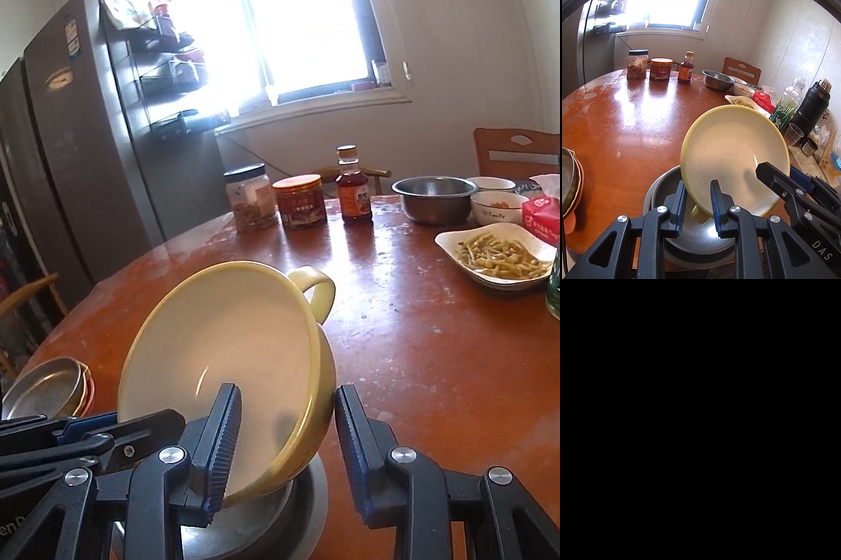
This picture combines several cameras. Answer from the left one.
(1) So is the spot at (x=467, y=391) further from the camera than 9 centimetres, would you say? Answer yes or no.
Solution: yes
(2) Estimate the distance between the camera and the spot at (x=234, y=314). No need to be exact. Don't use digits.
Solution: seventeen centimetres
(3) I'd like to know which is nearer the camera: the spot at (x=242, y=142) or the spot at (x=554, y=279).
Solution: the spot at (x=554, y=279)
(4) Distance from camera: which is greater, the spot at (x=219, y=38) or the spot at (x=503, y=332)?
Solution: the spot at (x=219, y=38)
